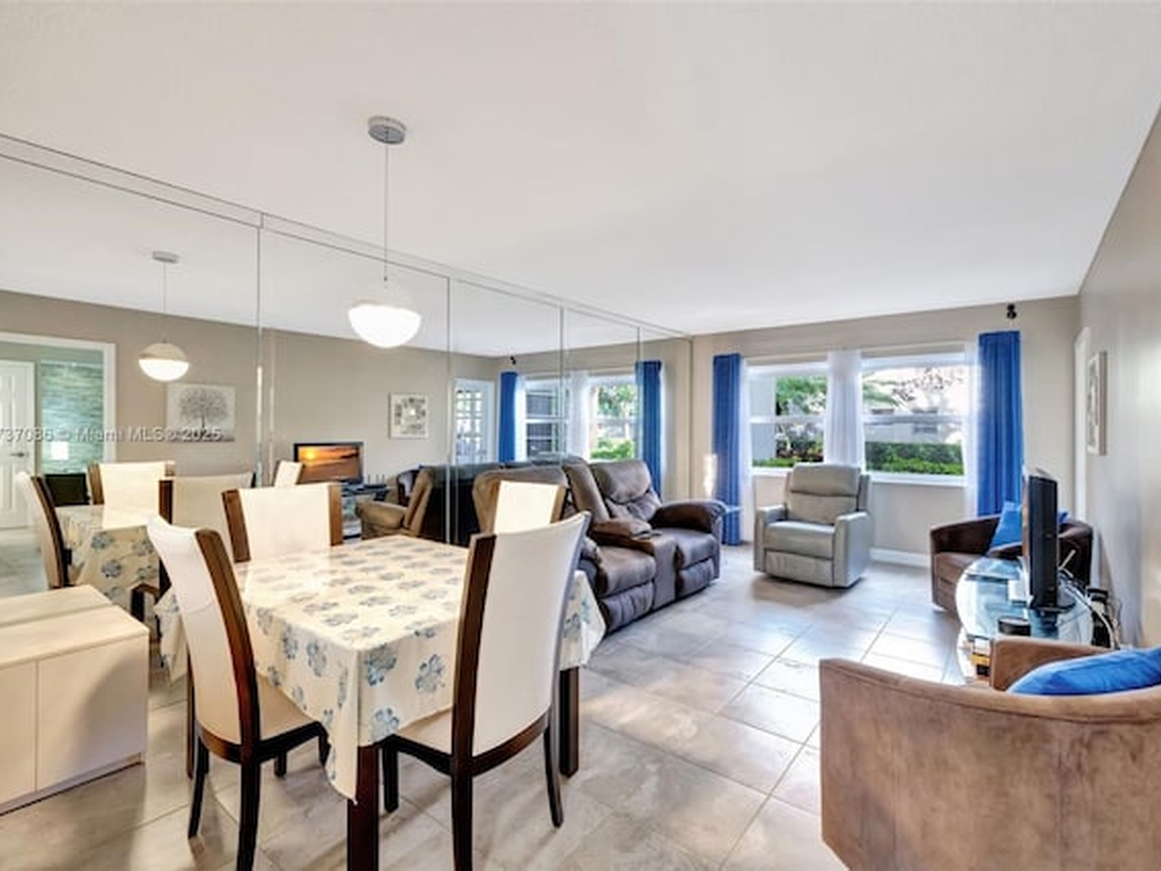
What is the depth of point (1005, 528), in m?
3.684
